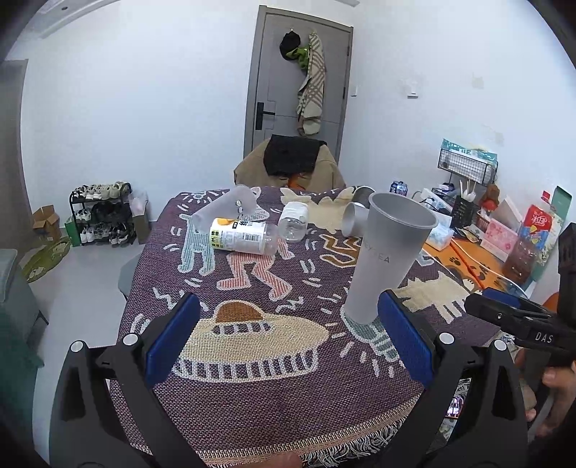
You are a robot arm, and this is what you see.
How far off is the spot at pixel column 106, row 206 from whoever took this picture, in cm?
about 140.7 cm
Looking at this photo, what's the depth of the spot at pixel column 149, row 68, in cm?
about 115.2 cm
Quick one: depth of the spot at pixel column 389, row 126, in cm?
about 130.2 cm
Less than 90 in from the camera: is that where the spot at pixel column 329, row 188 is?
yes
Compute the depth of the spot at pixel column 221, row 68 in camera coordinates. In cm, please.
about 135.9 cm
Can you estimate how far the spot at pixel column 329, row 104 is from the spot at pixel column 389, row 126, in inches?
about 26.9 in
